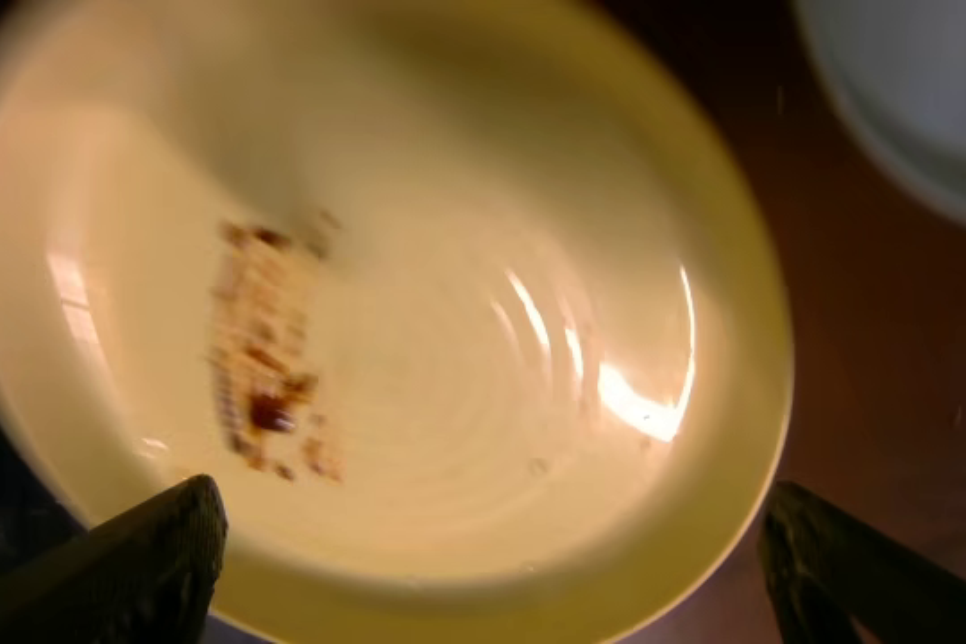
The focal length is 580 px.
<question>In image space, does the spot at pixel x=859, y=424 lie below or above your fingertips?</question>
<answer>above</answer>
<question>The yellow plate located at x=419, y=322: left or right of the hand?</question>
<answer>left</answer>
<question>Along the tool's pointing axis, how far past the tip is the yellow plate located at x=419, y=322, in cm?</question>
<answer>5.6</answer>
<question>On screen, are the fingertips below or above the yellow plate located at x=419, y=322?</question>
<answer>below</answer>
